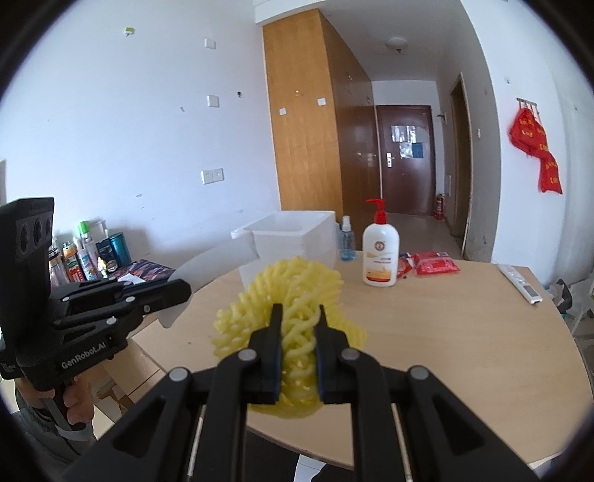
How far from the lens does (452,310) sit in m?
0.366

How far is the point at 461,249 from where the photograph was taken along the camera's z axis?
2181 millimetres

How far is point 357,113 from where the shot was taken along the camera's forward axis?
84.93 inches

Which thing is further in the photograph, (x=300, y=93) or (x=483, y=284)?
(x=300, y=93)

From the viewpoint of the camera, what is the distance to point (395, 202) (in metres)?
3.827

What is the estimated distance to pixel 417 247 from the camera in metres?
2.450

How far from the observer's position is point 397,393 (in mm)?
61

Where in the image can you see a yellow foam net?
(293,293)

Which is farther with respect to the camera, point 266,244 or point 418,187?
point 418,187

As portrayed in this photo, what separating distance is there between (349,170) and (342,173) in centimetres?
23.0

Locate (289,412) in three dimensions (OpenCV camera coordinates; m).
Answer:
(-0.003, 0.067, 0.078)

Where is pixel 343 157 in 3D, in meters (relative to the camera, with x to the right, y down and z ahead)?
(0.384, -0.782, 1.736)

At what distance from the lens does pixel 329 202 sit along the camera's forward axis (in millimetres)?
1839

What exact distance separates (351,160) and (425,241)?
1452 mm

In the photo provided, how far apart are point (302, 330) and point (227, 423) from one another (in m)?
0.050

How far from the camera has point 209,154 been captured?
4.118ft

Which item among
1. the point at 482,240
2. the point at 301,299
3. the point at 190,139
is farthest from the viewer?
the point at 482,240

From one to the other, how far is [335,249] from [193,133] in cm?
114.8
